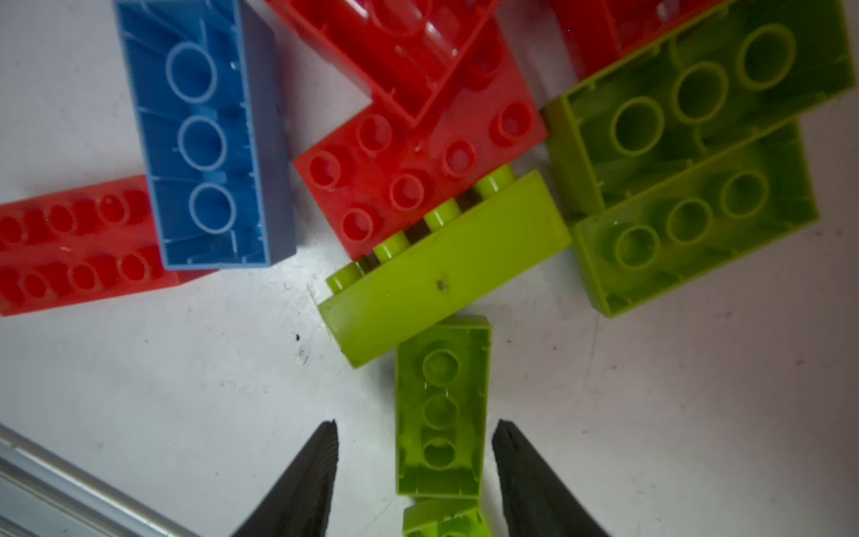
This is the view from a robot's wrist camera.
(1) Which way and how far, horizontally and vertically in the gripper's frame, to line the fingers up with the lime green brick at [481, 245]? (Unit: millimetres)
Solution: The gripper should go 15 millimetres to the right and 59 millimetres up.
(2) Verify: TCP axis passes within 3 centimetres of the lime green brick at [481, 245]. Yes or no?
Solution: no
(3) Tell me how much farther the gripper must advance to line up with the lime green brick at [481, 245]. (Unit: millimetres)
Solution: Estimated 8 millimetres.
